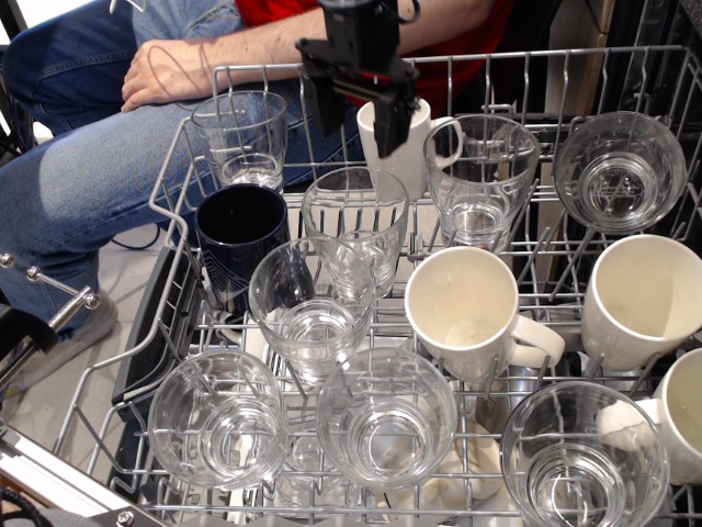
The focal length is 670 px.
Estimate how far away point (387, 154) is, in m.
0.487
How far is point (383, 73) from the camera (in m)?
0.455
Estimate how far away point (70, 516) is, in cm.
29.0
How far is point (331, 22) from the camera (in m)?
0.444
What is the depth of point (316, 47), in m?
0.487
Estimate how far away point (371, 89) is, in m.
0.475
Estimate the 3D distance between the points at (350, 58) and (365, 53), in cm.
1.1
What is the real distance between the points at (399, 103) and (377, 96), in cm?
1.9
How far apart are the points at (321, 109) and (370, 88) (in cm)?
4.8
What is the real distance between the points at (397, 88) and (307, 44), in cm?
8.3
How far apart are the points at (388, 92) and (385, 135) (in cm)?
3.1
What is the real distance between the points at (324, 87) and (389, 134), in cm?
6.8
